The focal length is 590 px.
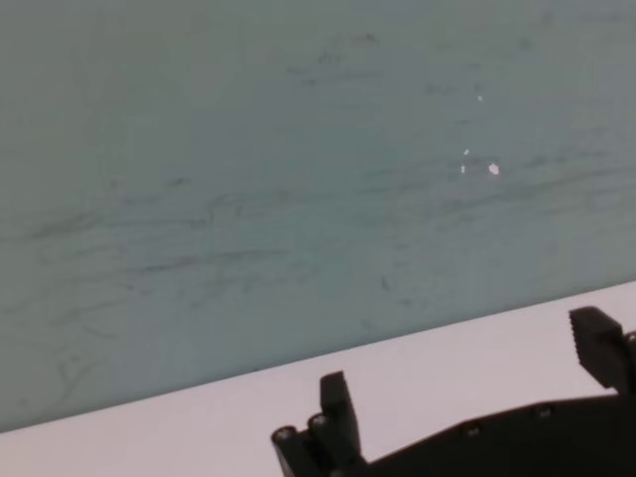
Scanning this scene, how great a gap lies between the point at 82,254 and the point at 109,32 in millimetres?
159

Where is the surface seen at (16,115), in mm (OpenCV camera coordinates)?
(-213, -92, 415)

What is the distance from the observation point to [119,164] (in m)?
0.435

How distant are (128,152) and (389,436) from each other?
0.267 metres

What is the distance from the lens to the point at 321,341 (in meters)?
0.493

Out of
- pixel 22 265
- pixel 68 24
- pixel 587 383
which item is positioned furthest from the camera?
pixel 22 265

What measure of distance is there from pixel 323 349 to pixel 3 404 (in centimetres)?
24.8

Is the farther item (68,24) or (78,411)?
(78,411)

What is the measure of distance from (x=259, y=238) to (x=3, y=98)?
0.657ft

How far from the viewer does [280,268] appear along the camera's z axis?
473mm

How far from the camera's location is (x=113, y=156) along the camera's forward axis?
0.433 m

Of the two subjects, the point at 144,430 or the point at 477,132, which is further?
the point at 477,132

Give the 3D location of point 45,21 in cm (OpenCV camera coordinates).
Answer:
(-18.8, -15.3, 40.5)

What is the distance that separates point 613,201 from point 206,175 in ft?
1.124

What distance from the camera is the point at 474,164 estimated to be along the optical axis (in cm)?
48.4

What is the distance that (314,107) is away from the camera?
1.481 ft

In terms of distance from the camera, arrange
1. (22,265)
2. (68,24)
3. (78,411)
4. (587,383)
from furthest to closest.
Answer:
(78,411) > (22,265) > (68,24) > (587,383)

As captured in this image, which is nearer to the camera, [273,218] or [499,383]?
[499,383]

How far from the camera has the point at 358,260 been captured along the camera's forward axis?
0.484 metres

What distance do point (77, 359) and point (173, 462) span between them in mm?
135

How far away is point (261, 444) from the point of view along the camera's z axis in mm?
378

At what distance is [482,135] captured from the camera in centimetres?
48.1

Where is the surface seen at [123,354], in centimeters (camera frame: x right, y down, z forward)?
(-15.6, 8.1, 46.5)
